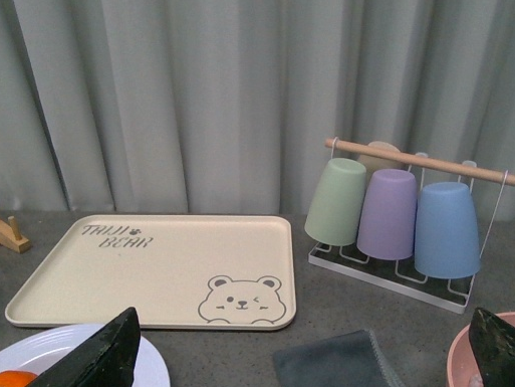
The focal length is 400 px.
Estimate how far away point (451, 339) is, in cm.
49.0
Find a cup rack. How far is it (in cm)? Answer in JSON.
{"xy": [397, 275], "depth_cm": 58.3}
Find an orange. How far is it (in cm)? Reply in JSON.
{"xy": [1, 386], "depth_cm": 36.0}
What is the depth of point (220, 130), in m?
0.67
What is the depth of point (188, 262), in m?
0.63
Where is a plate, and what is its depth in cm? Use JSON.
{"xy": [33, 354], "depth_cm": 43.6}
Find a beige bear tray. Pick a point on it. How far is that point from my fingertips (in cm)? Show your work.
Where the fingertips would meet: at (296, 318), depth ≈ 10.0 cm
Beige bear tray: at (191, 270), depth ≈ 61.0 cm
Forward = object depth - fingertip depth = 61.0 - 10.0 = 51.0 cm
Right of the fingertips ≈ -12.0 cm
Down from the fingertips ≈ 4.3 cm
Straight-line distance = sqrt(forward^2 + right^2 + down^2) = sqrt(51.0^2 + (-12.0)^2 + 4.3^2) = 52.6 cm
